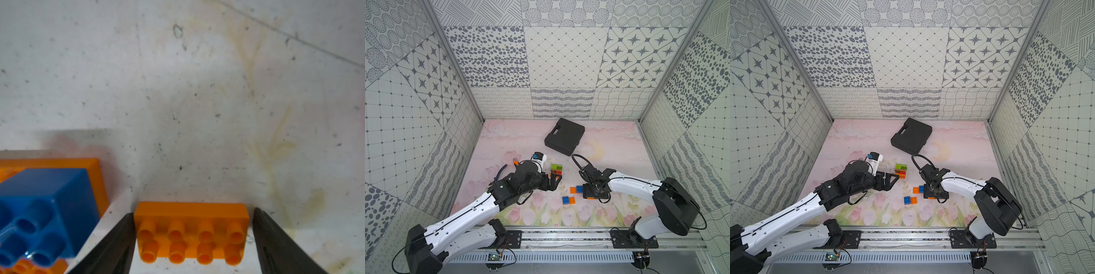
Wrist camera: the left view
(1) Distance of the blue square brick at 45,201 relative to the long orange brick at 191,234? I need it in cm. Leave out the unit.
Solution: 7.0
(2) For a two-finger grasp, how wide is the long orange brick at 191,234? I need it in cm. Leave out the unit.
Solution: 3.1
(3) Give me the longest visible dimension of the long orange brick at 191,234. I need it in cm. Leave out the unit.
Solution: 6.0
(4) What depth would a depth sensor at the camera report for the long orange brick at 191,234? I need it in cm. Leave out the unit.
Solution: 8.9
